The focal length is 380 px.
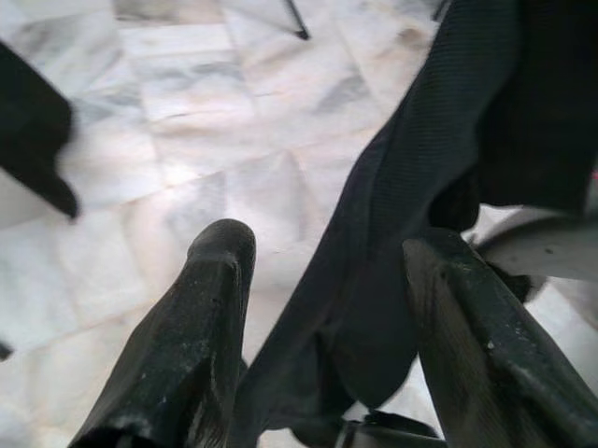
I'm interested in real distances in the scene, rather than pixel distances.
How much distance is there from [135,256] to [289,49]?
70.4 centimetres

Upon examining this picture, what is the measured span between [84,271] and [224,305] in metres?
0.866

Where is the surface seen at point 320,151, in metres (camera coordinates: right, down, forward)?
(0.054, -0.186, 0.939)

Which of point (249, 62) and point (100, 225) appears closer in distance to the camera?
point (100, 225)

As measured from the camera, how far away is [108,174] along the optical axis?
2.904 ft

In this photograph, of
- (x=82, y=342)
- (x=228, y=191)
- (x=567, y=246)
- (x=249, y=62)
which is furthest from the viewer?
(x=249, y=62)

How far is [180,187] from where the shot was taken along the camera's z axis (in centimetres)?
88.1

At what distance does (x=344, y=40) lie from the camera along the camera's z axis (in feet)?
3.597

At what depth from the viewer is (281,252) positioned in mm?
835

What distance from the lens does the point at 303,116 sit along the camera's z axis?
3.211ft

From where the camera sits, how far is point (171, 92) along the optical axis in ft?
3.226

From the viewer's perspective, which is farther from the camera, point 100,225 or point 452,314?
point 100,225

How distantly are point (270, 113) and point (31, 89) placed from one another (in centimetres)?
52.6

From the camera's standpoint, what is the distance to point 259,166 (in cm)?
91.3

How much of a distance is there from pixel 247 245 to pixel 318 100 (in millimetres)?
970

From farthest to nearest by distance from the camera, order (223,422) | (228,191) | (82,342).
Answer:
1. (228,191)
2. (82,342)
3. (223,422)

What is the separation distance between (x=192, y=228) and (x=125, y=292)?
7.54 inches

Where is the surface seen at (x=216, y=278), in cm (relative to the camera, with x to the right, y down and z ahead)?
(-1.5, 0.9, 6.9)

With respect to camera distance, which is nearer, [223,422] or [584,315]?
[223,422]

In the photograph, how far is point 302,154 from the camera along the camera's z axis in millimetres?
934

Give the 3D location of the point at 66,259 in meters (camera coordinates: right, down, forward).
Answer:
(-0.503, 0.072, 0.811)

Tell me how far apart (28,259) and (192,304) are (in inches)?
37.02

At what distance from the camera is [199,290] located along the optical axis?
0.066 meters
